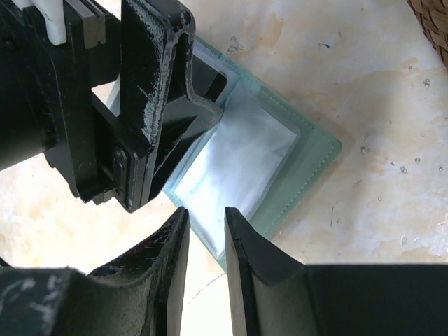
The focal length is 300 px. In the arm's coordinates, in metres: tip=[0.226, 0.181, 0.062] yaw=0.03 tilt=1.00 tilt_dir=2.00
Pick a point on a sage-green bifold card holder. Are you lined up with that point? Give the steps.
Sage-green bifold card holder: at (253, 164)
Spot straight below the gripper: (250, 203)
Error right in the image: about 0.004 m
Error up in the image: about 0.025 m
Image right, in the arm's axes = (cos(yaw), sin(yaw)) = (cos(0.03), sin(0.03)) = (1.000, 0.030)
Image up, in the arm's axes = (-sin(yaw), cos(yaw)) = (-0.030, 1.000)
Move = error right * image right + error up * image up = 0.004 * (1.000, 0.030) + 0.025 * (-0.030, 1.000) = (0.003, 0.025) m
Goal = tip + move = (0.226, 0.181) + (0.003, 0.025) = (0.229, 0.206) m
Distance to move = sqrt(0.003^2 + 0.025^2) = 0.025 m
Lined up (within 0.02 m)? 0.025 >= 0.02, so no
